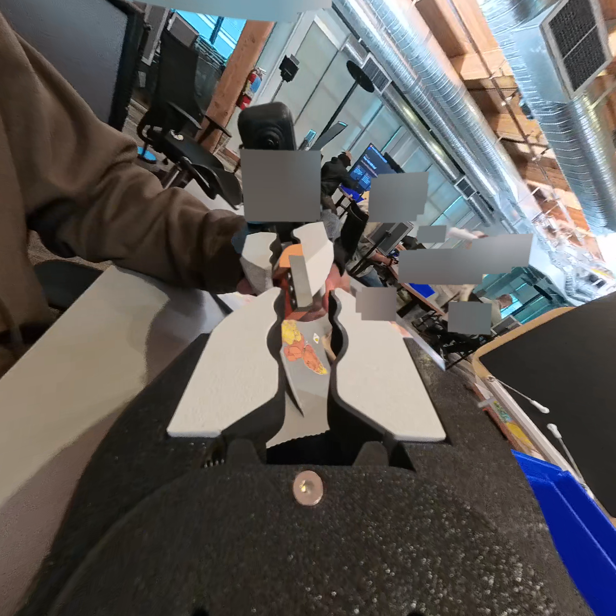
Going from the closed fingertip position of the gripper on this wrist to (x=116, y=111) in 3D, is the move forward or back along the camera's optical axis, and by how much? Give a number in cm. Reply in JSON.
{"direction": "forward", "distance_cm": 48.3}

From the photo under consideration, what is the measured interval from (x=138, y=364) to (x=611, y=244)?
527.1 centimetres

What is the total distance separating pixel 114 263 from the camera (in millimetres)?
333

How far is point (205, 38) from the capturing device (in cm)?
406.4

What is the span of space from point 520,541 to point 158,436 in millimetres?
77

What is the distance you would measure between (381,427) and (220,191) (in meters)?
0.583

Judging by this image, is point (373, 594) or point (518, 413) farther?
point (518, 413)

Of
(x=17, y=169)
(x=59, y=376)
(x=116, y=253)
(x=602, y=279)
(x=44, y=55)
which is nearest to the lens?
(x=59, y=376)

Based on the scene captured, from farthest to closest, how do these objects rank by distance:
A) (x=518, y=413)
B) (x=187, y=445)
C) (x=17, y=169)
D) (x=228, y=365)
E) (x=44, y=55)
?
(x=44, y=55) → (x=518, y=413) → (x=17, y=169) → (x=228, y=365) → (x=187, y=445)

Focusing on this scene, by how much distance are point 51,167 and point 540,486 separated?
682 mm

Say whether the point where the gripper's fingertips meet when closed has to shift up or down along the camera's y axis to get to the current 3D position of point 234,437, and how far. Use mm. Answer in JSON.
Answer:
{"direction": "down", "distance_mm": 40}

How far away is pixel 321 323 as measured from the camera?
581 millimetres

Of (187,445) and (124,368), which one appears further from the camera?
(124,368)

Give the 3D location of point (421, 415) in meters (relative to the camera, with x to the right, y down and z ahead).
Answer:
(0.030, 0.028, 0.068)

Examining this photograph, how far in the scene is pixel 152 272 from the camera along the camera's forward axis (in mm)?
347

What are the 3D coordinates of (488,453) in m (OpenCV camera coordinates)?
(0.042, 0.034, 0.060)

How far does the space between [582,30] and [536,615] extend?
3.297 m

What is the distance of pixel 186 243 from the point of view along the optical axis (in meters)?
0.331

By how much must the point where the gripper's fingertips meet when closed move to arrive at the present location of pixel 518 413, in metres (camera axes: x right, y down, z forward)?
(0.384, 0.200, 0.326)

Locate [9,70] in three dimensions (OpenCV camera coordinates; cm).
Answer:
(-24.7, -19.6, 21.3)

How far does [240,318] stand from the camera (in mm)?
102

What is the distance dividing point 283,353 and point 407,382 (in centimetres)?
30.4

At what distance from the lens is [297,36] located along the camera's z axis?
4.728 metres

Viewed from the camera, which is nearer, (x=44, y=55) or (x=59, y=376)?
(x=59, y=376)

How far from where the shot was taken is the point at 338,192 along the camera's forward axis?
4945mm

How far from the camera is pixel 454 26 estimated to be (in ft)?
12.209

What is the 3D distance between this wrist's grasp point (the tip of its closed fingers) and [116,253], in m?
0.299
